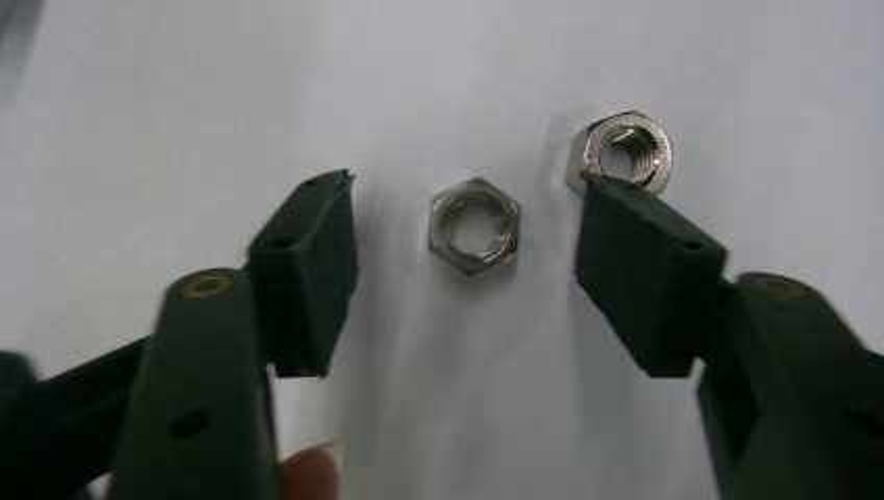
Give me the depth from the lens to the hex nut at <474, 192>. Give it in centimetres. 10.5cm
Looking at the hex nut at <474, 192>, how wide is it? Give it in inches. 0.8in
